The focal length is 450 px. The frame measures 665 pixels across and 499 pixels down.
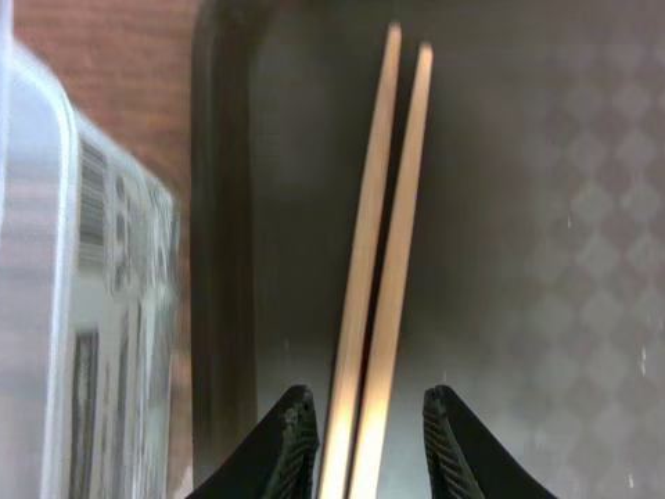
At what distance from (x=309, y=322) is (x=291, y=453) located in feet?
0.212

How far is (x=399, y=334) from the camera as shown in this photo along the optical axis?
13.5 cm

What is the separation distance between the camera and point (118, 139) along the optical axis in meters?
0.143

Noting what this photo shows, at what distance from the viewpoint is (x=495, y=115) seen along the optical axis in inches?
5.63

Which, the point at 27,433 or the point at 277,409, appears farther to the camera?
the point at 27,433

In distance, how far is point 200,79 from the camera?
5.38 inches

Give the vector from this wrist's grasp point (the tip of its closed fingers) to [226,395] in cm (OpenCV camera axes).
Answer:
(-3.7, 0.8, 3.5)

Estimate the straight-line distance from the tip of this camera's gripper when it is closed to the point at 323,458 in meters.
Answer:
0.043

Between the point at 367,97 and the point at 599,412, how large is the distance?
0.404 ft

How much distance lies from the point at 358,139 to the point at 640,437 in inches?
5.11

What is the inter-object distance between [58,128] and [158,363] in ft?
0.256

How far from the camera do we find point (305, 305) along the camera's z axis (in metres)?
0.135

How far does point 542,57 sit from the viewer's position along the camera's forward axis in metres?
0.146

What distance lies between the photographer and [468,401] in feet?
0.439

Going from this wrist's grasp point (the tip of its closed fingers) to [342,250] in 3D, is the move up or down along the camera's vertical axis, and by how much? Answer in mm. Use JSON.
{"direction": "up", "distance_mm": 34}

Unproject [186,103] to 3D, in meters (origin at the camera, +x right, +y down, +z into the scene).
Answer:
(-0.044, -0.045, 0.141)

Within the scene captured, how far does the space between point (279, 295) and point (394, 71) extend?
7.8 cm

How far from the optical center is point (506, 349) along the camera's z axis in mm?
135

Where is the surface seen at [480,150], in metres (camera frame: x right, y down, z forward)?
(0.048, -0.032, 0.142)

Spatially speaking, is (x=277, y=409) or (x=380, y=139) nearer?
(x=277, y=409)

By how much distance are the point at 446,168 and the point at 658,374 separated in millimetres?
96

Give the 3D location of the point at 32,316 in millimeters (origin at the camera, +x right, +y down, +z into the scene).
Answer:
(-86, 19, 137)

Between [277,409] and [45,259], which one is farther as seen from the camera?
[45,259]

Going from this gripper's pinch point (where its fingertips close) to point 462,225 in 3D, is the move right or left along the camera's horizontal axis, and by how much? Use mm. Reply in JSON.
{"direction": "right", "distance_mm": 34}

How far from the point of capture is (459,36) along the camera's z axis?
0.477 ft
